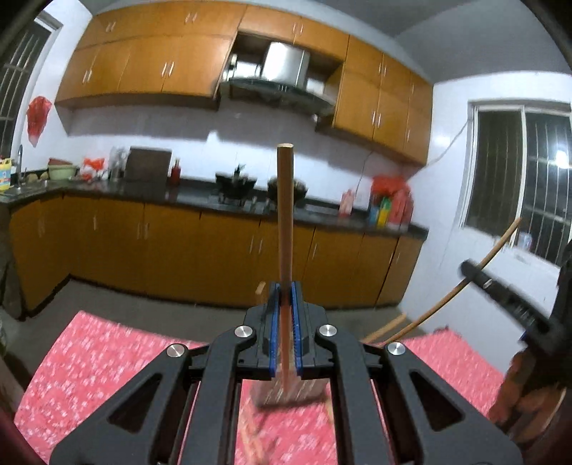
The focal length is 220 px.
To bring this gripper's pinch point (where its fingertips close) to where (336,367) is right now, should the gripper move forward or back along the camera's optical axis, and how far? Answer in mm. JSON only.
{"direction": "back", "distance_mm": 70}

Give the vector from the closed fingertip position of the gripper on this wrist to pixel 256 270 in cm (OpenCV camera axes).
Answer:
(-19.5, 22.5, 134.9)

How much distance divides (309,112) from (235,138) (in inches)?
26.38

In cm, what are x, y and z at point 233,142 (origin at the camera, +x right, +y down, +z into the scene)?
(-43.9, -76.5, 173.2)

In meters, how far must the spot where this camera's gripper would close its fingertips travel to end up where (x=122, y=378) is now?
0.400

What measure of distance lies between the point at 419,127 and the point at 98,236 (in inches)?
113.88

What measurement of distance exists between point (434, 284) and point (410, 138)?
4.517ft

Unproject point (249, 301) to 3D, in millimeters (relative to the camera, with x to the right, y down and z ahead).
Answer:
(-259, 502, 1540)

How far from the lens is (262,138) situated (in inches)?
70.12

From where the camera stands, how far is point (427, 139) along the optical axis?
1772 mm

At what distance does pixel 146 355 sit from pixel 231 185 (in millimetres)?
1276

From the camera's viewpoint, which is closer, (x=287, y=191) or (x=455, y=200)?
(x=287, y=191)

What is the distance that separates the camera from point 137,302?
1279mm

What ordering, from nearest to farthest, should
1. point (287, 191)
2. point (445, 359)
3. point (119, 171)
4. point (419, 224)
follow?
point (287, 191) → point (445, 359) → point (119, 171) → point (419, 224)

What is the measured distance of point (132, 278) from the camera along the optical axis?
4.167 ft

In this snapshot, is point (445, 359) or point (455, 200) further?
point (455, 200)

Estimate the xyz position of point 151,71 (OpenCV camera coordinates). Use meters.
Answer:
(-0.981, -1.181, 1.061)

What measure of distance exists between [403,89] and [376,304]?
6.860 feet

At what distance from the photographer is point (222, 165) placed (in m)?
1.762

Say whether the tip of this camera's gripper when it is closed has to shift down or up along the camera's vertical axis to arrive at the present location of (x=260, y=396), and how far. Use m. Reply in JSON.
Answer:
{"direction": "down", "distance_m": 0.235}

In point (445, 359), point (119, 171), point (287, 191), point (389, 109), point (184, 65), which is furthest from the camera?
point (389, 109)

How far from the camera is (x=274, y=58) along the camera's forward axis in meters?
1.320

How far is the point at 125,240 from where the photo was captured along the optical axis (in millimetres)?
1187

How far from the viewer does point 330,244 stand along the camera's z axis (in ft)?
5.135

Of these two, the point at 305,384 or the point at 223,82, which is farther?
the point at 223,82

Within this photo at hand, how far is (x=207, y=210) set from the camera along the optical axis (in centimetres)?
128.4

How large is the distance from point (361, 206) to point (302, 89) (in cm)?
132.4
